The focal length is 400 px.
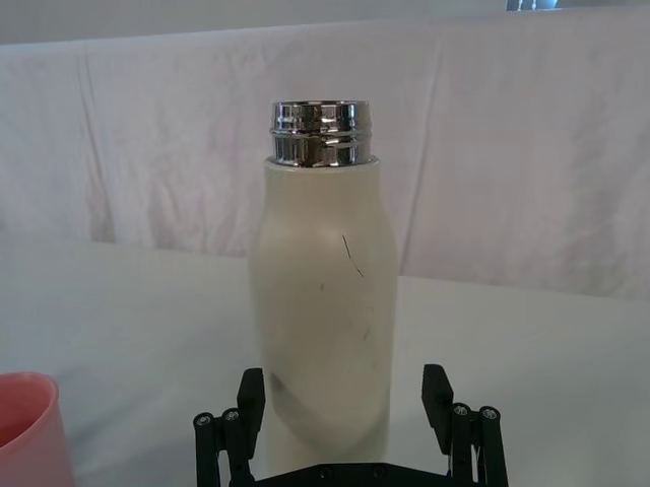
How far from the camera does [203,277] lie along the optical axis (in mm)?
533

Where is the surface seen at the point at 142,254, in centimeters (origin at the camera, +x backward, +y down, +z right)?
(-61.4, 0.7, -28.6)

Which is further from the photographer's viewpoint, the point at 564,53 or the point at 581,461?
the point at 564,53

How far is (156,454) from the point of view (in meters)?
0.272

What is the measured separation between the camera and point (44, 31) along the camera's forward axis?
0.834 meters

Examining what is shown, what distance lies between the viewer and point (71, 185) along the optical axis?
710 millimetres

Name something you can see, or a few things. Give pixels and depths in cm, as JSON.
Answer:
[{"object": "thermos", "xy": [323, 305], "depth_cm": 15.8}]

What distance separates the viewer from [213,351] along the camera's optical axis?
1.247 feet

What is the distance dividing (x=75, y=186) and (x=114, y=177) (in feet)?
0.306

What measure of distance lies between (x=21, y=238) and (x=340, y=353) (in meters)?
0.753

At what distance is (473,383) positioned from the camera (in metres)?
0.330

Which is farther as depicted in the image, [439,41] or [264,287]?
[439,41]

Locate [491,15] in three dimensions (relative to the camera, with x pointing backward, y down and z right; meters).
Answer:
(-0.445, -0.264, 0.183)

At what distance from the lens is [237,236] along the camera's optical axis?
64.9 cm

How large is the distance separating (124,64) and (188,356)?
18.66 inches

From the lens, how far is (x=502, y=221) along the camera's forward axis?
1.682 feet

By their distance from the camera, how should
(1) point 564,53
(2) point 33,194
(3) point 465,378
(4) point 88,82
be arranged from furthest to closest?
(2) point 33,194
(4) point 88,82
(1) point 564,53
(3) point 465,378

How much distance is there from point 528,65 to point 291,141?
1.367 feet
